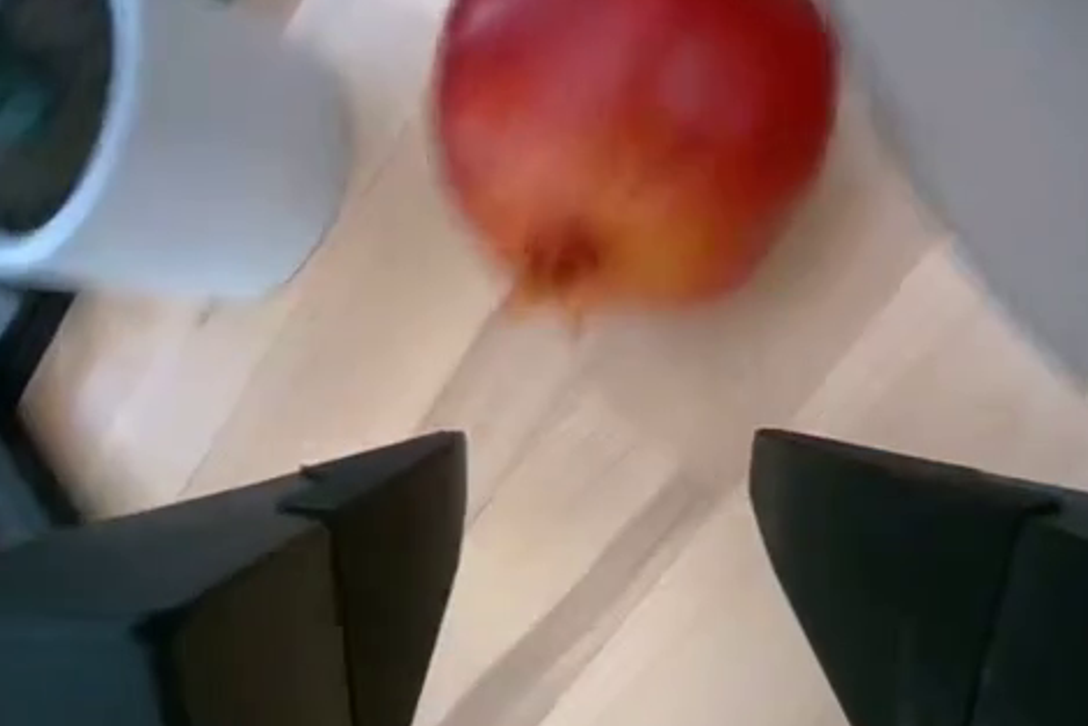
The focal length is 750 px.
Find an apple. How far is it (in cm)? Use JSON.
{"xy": [634, 107], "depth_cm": 13.1}
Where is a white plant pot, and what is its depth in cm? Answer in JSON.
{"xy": [135, 131], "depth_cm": 17.3}
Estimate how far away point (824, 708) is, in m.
0.17
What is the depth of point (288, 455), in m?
0.24
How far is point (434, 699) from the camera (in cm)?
20.9
